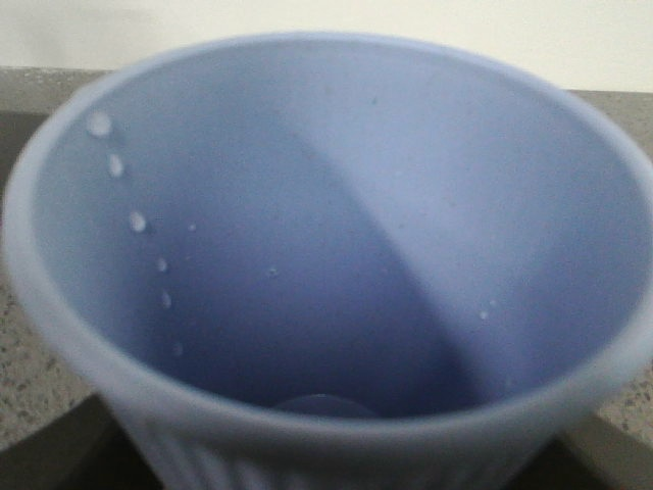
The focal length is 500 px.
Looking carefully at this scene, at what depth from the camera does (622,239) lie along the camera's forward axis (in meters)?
0.064

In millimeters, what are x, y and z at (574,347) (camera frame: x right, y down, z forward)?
(36, 16, 72)

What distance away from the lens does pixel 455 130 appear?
9.4cm

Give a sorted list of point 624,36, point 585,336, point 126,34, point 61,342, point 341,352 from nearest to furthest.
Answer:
point 61,342, point 585,336, point 341,352, point 624,36, point 126,34

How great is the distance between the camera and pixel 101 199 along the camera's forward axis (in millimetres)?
75

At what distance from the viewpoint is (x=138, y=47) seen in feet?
1.331

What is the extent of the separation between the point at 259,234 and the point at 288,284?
0.017 m

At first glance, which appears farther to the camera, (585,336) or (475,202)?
(475,202)

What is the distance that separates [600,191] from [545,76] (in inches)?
12.58

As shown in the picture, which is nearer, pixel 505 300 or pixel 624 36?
pixel 505 300

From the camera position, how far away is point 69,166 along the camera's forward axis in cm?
6.8

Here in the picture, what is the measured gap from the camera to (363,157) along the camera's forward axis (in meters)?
0.106

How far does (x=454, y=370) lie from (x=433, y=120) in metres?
0.057

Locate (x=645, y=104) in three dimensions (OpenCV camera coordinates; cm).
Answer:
(20.9, -8.3, 32.9)

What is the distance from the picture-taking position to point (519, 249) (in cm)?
8.7

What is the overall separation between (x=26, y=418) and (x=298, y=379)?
9.0cm

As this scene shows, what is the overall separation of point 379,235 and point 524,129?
4.0 cm

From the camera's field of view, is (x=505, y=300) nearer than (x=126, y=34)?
Yes

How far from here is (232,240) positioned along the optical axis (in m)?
0.106

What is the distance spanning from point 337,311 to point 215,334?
0.101 feet

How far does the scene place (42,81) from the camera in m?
0.410

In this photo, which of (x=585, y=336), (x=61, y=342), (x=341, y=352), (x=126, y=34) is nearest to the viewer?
(x=61, y=342)

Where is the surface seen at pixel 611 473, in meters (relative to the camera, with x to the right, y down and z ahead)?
(0.034, 0.029, 0.060)
